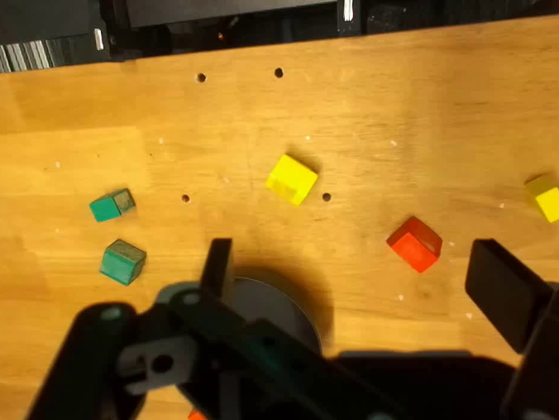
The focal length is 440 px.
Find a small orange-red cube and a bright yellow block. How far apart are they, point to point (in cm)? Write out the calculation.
Small orange-red cube: pixel (414, 241), depth ≈ 41.6 cm
Bright yellow block: pixel (291, 178), depth ≈ 41.8 cm
Gap in the image plane ≈ 13.1 cm
Depth gap = 41.8 - 41.6 = 0.2 cm
Straight-line distance = sqrt(gap in the image plane^2 + depth gap^2) = sqrt(13.1^2 + 0.2^2) = 13.1 cm
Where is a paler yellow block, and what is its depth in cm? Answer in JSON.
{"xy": [541, 187], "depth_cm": 38.3}
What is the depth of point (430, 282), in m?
0.46
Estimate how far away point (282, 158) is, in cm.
42.0
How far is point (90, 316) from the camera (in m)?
0.10
